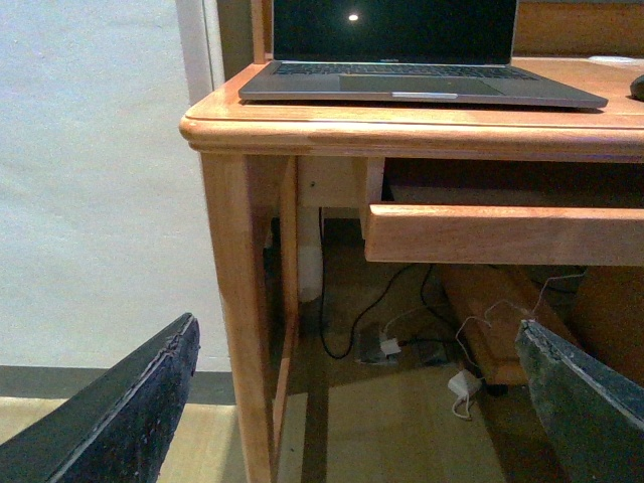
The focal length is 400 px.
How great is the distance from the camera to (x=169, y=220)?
0.68 m

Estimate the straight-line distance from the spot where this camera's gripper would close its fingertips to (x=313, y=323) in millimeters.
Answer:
1067

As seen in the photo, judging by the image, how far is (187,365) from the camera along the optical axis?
0.305 feet

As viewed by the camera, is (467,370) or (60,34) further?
(467,370)

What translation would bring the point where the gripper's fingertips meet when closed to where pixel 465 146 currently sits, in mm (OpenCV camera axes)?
(96, -95, 191)

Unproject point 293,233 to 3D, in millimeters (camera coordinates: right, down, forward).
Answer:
(-65, -31, 923)

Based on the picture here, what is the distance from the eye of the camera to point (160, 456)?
0.271ft

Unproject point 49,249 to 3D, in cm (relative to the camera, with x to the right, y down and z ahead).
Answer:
(-48.6, 0.3, 71.1)

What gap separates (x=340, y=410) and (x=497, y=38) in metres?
0.80

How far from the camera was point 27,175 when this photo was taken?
636 millimetres

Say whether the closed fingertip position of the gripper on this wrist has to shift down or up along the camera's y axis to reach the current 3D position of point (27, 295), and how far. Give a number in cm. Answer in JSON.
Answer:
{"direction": "down", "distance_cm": 7.2}

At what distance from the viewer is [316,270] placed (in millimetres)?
1052

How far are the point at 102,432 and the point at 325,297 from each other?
48.49 inches

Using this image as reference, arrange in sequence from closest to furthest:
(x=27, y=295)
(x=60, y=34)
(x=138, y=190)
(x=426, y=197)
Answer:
(x=426, y=197) → (x=60, y=34) → (x=138, y=190) → (x=27, y=295)

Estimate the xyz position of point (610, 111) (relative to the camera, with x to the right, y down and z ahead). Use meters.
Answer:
(0.244, -0.115, 0.336)

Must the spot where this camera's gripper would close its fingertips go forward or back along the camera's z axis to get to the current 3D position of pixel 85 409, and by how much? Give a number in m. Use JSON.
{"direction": "back", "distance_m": 0.036}

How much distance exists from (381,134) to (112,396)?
10.20 inches

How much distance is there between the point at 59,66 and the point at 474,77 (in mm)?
546

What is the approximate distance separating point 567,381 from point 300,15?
52.4 centimetres

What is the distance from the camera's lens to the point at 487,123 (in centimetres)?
29.6

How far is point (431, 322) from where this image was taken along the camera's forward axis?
1191 millimetres

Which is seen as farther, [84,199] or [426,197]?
[84,199]

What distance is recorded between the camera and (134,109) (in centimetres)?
58.3

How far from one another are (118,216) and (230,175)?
439 millimetres

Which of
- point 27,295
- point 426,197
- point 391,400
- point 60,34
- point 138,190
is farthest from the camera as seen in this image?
point 391,400

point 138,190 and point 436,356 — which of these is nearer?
point 138,190

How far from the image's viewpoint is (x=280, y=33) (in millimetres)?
502
